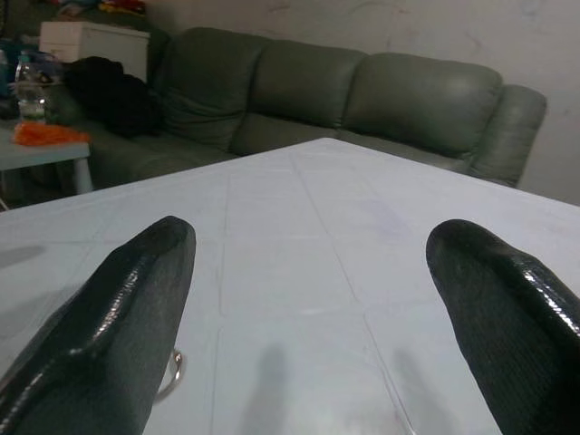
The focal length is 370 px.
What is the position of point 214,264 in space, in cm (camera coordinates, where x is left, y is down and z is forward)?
(6.5, 4.3, 31.6)

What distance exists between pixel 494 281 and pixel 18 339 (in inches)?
9.92

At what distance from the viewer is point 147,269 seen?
0.070 metres

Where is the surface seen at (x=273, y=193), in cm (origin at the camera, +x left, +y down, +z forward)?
(2.2, -2.7, 49.2)

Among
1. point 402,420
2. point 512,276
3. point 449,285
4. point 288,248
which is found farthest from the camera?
point 288,248

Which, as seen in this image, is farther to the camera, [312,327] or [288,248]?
[288,248]

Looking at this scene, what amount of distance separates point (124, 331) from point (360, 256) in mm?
325

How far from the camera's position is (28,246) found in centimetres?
29.9

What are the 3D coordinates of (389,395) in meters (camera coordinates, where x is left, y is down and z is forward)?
(-0.059, 0.107, 0.217)

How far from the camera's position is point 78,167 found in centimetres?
137.2

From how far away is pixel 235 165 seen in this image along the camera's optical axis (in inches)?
22.69

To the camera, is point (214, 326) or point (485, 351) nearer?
point (485, 351)

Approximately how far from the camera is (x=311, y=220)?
43.0cm

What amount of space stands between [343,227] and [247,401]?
259 mm

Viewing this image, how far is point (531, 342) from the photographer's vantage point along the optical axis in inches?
2.51

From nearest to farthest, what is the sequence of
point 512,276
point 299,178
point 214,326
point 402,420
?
point 512,276, point 402,420, point 214,326, point 299,178

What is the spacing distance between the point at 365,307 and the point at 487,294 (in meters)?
0.224

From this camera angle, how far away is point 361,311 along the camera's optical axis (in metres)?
0.287

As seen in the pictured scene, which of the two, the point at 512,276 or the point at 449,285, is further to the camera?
the point at 449,285

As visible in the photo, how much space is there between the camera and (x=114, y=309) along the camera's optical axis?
0.060 m

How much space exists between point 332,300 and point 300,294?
26 mm

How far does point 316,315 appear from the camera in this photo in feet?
0.900

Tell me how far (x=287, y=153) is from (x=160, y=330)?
0.631 m
